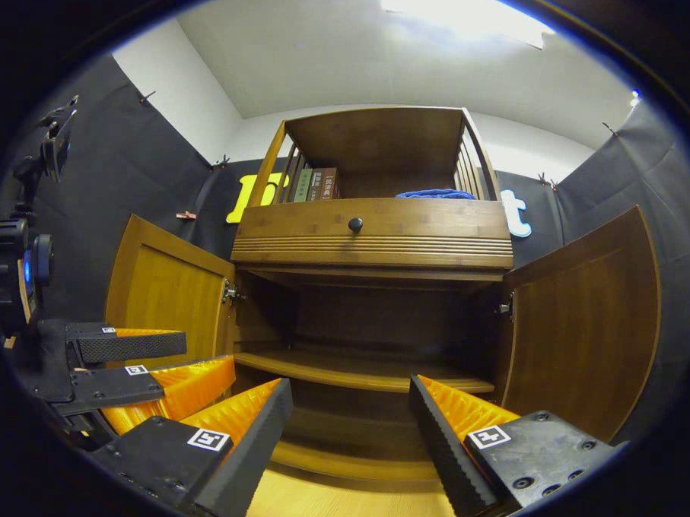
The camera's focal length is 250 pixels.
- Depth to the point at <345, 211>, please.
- About 450 mm
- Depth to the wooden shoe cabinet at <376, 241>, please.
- About 413 mm
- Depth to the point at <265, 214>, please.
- About 492 mm
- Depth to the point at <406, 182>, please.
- About 837 mm
